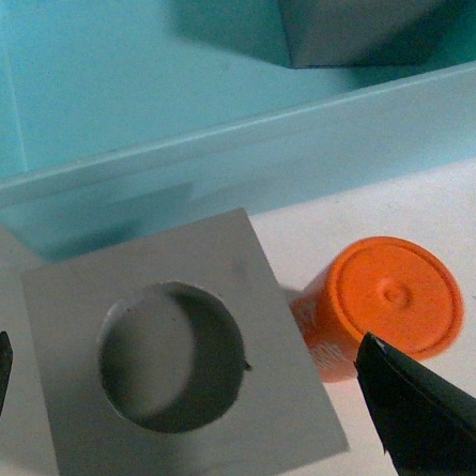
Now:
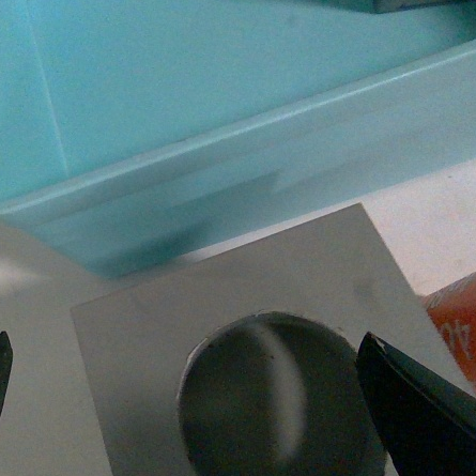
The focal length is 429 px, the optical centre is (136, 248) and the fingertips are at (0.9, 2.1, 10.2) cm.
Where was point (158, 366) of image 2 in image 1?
[85, 318]
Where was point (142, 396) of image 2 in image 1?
[72, 340]
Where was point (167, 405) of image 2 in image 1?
[90, 348]
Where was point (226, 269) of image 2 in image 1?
[141, 248]
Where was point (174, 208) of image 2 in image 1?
[112, 204]
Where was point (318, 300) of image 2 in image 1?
[206, 274]
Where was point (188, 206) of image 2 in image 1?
[123, 204]
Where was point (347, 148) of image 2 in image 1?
[249, 168]
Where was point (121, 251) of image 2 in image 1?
[67, 240]
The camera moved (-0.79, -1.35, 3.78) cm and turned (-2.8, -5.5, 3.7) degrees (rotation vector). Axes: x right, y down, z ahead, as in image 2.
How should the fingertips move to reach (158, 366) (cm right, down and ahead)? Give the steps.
Match in image 1: (85, 318)
Lens distortion: small
With the camera's turn undone = (85, 318) rotated by (2.8, 5.5, -3.7) degrees = (130, 298)
Shift in y = 298 − 366 = -68 px
Pixels from centre = 298 − 248 = 50 px
Depth = (focal length × move down − pixels from centre × move ahead) ÷ shift = (429 × (-1.35) − 50 × 3.78) ÷ (-68) = (-579.15 − 189) ÷ (-68) = -768.15 ÷ (-68) = 11.3 cm
Right of the camera = (x − centre x) × depth ÷ focal length = (158 − 136) × 11.3 ÷ 429 = 0.6 cm
Down from the camera = (y − centre y) × depth ÷ focal length = (366 − 248) × 11.3 ÷ 429 = 3.1 cm
From the fingertips = (right, down, depth) − fingertips = (0.6, 3.1, 11.3) − (0.9, 2.1, 10.2) = (-0.3, 1.0, 1.1) cm
Between the fingers? maybe
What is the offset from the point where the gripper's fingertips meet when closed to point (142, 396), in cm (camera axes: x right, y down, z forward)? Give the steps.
Match in image 1: (72, 340)
Lens distortion: small
With the camera's turn undone = (72, 340) rotated by (2.8, 5.5, -3.7) degrees = (119, 320)
Shift in y = 320 − 396 = -76 px
Pixels from centre = 320 − 248 = 72 px
Depth = (focal length × move down − pixels from centre × move ahead) ÷ shift = (429 × (-1.35) − 72 × 3.78) ÷ (-76) = (-579.15 − 272.16) ÷ (-76) = -851.31 ÷ (-76) = 11.2 cm
Right of the camera = (x − centre x) × depth ÷ focal length = (142 − 136) × 11.2 ÷ 429 = 0.2 cm
Down from the camera = (y − centre y) × depth ÷ focal length = (396 − 248) × 11.2 ÷ 429 = 3.9 cm
From the fingertips = (right, down, depth) − fingertips = (0.2, 3.9, 11.2) − (0.9, 2.1, 10.2) = (-0.7, 1.8, 1.0) cm
Between the fingers? no
